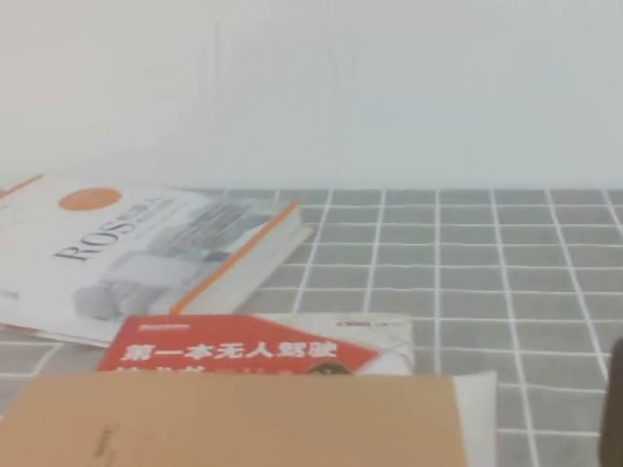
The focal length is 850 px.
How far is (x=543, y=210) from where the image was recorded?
715 mm

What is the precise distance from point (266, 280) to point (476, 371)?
190 millimetres

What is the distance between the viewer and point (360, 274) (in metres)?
0.629

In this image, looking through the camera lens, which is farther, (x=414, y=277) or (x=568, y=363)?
(x=414, y=277)

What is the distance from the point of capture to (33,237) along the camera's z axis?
0.668 m

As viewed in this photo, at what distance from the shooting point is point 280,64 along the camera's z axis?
702 mm

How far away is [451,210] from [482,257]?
0.314 ft

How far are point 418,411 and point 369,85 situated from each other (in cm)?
36.4

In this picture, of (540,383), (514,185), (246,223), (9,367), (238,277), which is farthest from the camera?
(514,185)

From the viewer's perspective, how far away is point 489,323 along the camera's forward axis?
0.550 metres

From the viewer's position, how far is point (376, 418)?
1.313 feet

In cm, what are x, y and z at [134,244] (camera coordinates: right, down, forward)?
(-13.2, 0.8, 64.5)

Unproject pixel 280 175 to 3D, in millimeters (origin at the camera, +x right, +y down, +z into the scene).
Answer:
(-27, -51, 751)

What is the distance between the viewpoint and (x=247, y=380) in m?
0.432

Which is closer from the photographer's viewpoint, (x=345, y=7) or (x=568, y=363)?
(x=568, y=363)

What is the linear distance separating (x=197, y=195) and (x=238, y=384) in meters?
0.326

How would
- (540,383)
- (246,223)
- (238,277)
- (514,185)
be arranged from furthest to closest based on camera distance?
1. (514,185)
2. (246,223)
3. (238,277)
4. (540,383)

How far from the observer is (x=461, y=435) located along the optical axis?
1.262 feet

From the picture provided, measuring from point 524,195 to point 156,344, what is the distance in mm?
385

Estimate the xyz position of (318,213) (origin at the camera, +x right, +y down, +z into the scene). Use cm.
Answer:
(0.6, -1.7, 74.0)

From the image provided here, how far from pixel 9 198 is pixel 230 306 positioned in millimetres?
274

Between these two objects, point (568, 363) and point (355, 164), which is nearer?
point (568, 363)

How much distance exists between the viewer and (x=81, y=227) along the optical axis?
26.78 inches
